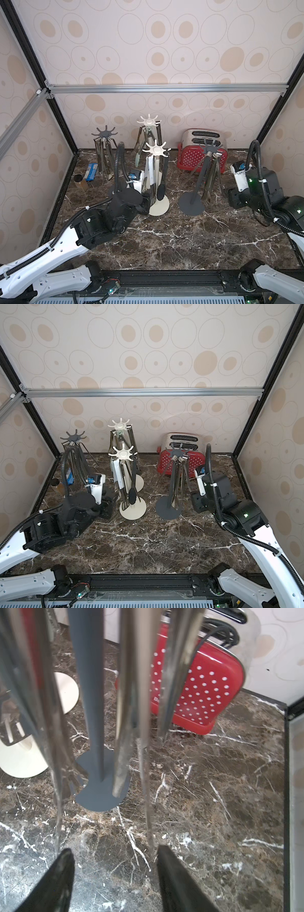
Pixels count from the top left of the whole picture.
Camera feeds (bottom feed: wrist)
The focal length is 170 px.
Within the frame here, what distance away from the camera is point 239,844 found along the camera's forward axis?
416 mm

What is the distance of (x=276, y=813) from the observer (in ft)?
1.530

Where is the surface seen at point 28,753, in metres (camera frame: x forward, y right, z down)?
(0.344, -0.288, -0.015)

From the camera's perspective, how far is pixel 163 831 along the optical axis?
379 mm

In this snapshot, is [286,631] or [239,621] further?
[286,631]

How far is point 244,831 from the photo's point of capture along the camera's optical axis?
0.430 m

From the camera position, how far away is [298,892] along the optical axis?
1.500ft

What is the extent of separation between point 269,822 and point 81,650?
0.506m

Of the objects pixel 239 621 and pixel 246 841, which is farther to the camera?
pixel 246 841

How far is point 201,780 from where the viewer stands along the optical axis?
44.6cm

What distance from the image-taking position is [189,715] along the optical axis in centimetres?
43.4

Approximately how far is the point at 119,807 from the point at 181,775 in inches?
6.56

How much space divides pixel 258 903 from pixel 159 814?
238 millimetres

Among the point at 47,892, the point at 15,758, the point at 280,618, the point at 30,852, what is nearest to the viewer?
the point at 47,892

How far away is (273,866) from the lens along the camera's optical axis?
421 mm

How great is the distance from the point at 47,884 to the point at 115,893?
320 millimetres

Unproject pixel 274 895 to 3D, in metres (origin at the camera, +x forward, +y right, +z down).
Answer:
(0.400, 0.234, 0.251)

